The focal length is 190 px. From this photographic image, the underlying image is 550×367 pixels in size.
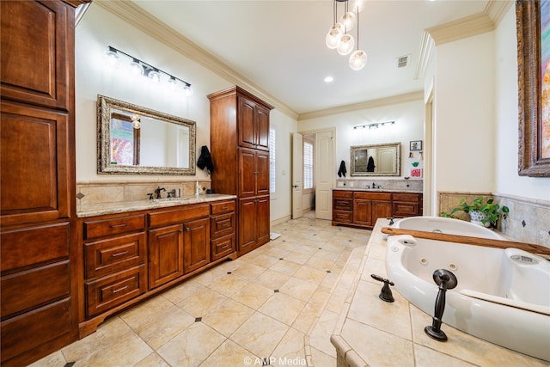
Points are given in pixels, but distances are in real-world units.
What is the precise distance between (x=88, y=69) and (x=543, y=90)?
12.3 ft

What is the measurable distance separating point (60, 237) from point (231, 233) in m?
1.63

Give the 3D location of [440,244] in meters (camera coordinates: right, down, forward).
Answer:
(1.37, 0.50, 1.54)

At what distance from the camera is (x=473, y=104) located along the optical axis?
2.13m

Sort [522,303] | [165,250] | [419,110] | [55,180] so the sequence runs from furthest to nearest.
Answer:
[419,110] > [165,250] > [55,180] > [522,303]

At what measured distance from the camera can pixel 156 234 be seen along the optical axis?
177cm

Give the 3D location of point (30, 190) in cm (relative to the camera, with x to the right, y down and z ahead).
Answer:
(-152, 4, 116)

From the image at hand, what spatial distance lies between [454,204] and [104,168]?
3.89 meters

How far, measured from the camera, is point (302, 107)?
486 centimetres

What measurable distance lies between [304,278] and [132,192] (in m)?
2.16

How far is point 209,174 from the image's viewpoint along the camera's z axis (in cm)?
293

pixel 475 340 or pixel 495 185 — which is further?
pixel 495 185

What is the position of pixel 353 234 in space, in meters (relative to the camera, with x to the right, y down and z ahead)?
(1.59, 1.02, 3.77)

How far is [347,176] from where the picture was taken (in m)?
4.75

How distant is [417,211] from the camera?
11.8 feet

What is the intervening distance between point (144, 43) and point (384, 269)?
131 inches

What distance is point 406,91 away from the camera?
3.92 meters

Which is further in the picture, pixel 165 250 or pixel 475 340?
pixel 165 250

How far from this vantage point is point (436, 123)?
2.33m

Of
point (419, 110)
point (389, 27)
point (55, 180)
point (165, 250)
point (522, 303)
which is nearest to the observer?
point (522, 303)

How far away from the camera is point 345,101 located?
4469 mm

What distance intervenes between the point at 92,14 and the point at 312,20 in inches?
87.6

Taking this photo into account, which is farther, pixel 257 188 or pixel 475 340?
pixel 257 188
